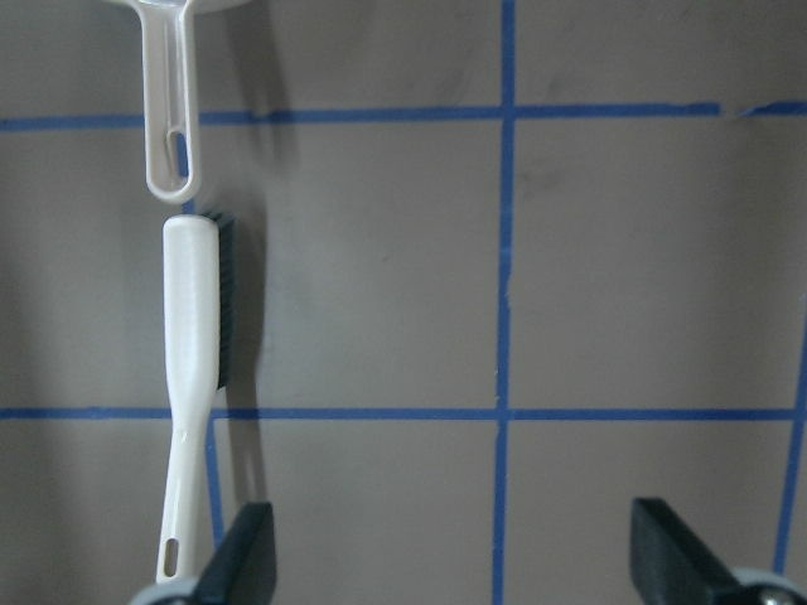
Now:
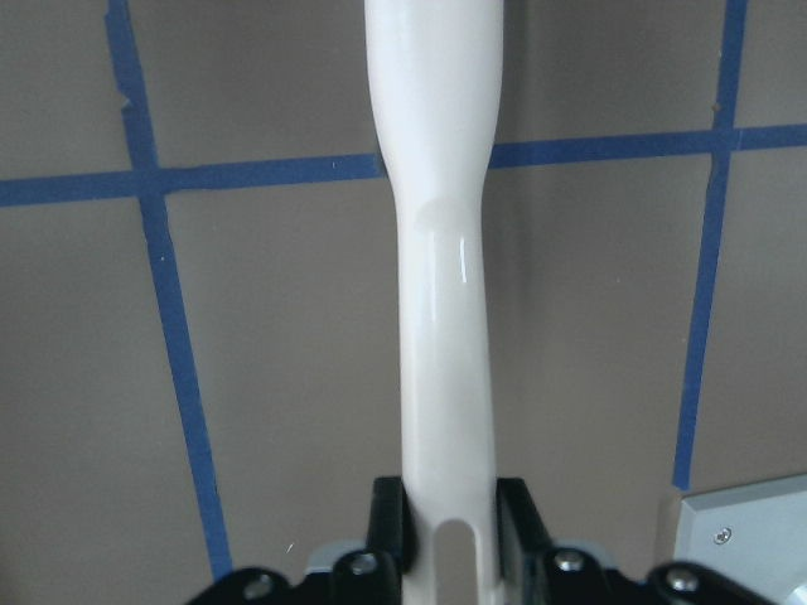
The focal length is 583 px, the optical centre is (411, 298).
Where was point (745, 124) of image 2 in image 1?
[517, 407]
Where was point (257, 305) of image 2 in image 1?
[256, 475]
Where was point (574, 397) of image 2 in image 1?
[424, 543]
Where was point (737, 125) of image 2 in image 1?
[510, 407]
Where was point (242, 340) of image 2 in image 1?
[247, 491]
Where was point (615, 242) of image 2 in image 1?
[444, 463]
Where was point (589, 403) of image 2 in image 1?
[434, 548]
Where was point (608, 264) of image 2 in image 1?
[440, 473]
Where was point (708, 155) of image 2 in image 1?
[494, 421]
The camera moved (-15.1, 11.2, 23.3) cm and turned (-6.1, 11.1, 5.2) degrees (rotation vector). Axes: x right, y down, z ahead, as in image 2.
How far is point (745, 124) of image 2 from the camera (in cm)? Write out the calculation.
In image 1: (517, 407)
Lens distortion: small
Without the rotation = (517, 407) rotated by (6.1, -11.1, -5.2) degrees = (409, 338)
Shift in x = 409 - 745 = -336 px
Pixels from centre = 409 - 411 = -2 px
Depth = (focal length · move right - pixels from centre · move ahead) / shift = (583 · (-15.1) - (-2) · 23.3) / (-336) = (-8803.3 - (-46.6)) / (-336) = -8756.7 / (-336) = 26.1 cm
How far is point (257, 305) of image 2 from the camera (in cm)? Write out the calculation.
In image 1: (256, 475)
Lens distortion: small
Without the rotation = (256, 475) rotated by (6.1, -11.1, -5.2) degrees = (149, 438)
Shift in y = 438 - 305 = 133 px
Pixels from centre = 438 - 298 = 140 px
Depth = (focal length · move down - pixels from centre · move ahead) / shift = (583 · 11.2 - 140 · 23.3) / 133 = (6529.6 - 3262) / 133 = 3267.6 / 133 = 24.6 cm
